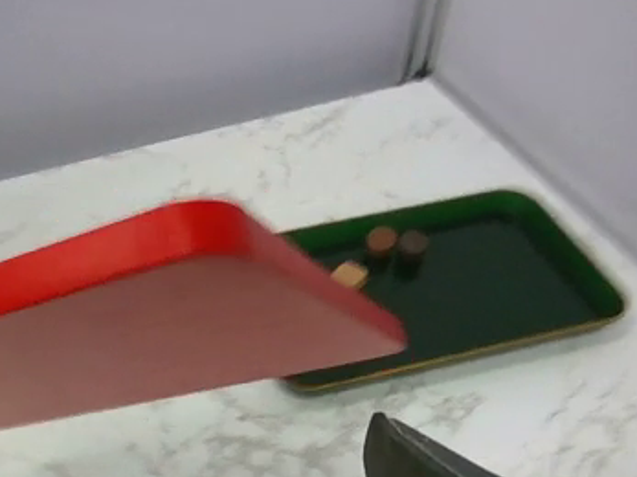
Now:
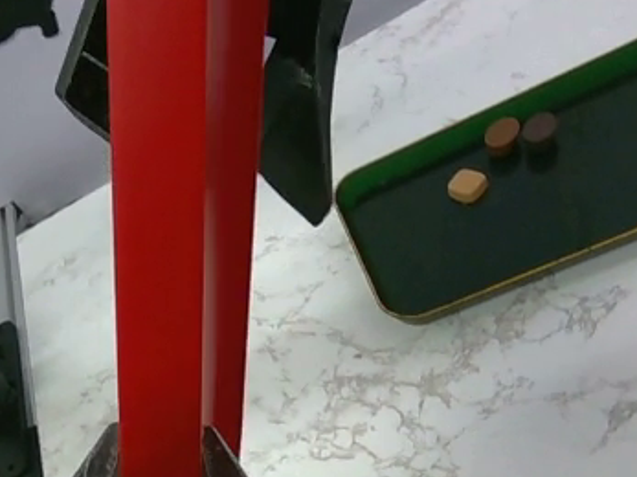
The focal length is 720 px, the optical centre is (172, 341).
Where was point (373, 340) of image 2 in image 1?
[258, 405]
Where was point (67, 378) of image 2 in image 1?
out of view
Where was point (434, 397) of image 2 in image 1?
[316, 469]
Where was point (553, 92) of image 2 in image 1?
[421, 216]
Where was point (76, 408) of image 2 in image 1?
out of view
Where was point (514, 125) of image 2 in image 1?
[392, 235]
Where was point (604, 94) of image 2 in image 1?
[458, 229]
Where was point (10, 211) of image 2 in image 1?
out of view
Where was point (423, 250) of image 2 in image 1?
hidden
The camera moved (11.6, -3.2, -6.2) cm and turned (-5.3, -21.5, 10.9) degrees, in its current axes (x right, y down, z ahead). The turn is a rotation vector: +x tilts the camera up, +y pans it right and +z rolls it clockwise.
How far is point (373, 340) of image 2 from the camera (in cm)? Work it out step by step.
Same point in image 1: (258, 405)
Lens distortion: small
With the camera's turn undone = (258, 405) rotated by (5.3, 21.5, -10.9) degrees = (563, 294)
Parallax in x = 563 - 373 = 190 px
Pixels from centre = 563 - 172 = 391 px
Depth = (focal length · move right - pixels from centre · move ahead) / parallax = (720 · 11.6 - 391 · (-6.2)) / 190 = (8352 - (-2424.2)) / 190 = 10776.2 / 190 = 56.7 cm
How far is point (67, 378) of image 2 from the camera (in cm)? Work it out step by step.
Same point in image 1: out of view, so can't triangulate
Depth ≈ 70.7 cm
